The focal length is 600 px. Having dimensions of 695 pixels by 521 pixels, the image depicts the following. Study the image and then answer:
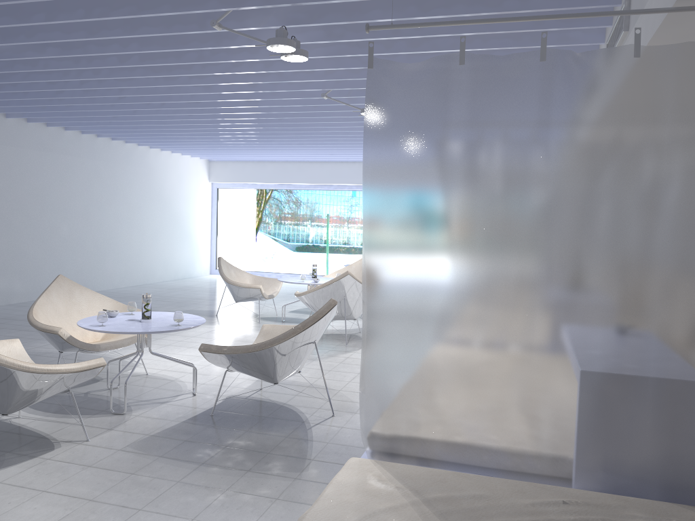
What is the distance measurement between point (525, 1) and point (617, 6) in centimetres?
48

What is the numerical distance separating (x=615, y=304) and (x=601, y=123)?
61 cm

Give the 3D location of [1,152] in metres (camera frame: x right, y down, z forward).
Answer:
(-4.49, -1.40, 7.81)

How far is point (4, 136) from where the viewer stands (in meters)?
7.84

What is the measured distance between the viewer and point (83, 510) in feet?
8.31

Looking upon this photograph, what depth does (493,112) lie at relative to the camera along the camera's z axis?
84.3 inches

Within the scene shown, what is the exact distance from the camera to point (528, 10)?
3348mm

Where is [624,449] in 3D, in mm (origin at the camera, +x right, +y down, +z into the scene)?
(950, 648, 2062)

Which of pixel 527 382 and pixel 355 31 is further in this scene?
pixel 355 31

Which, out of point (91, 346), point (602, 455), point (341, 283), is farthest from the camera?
point (341, 283)

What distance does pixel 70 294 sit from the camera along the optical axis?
4755mm

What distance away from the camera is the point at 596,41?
3896 mm

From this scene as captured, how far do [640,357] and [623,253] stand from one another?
1.17 feet

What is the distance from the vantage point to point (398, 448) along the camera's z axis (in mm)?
2234

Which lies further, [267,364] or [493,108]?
[267,364]

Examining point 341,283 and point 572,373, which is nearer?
point 572,373

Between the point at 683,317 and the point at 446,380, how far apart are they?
82 cm

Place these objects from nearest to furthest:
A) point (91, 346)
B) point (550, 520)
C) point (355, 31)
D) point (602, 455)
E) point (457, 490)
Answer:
1. point (550, 520)
2. point (457, 490)
3. point (602, 455)
4. point (355, 31)
5. point (91, 346)

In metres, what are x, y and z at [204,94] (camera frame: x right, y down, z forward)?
(-1.48, -1.72, 6.25)

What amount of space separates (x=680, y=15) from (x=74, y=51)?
4.18 metres

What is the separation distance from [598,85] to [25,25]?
3.62 m

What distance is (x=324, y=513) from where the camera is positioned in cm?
175

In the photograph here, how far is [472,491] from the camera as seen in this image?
191cm
